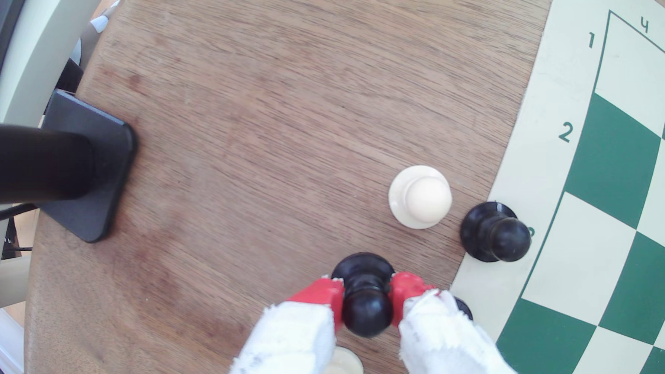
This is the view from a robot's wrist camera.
From the lens, pixel (x=122, y=137) is about 14.1cm away.
From where the picture was taken, pixel (x=565, y=336) is about 13.3cm away.
The difference in camera distance, pixel (x=70, y=17) minus pixel (x=296, y=56), is 3.6cm.
The 3D distance between pixel (x=296, y=56) and pixel (x=70, y=17) comes to 13.4cm.
Looking through the camera, pixel (x=347, y=122) is about 13.9cm away.
The estimated depth of pixel (x=150, y=308) from the camera is 14.6cm.
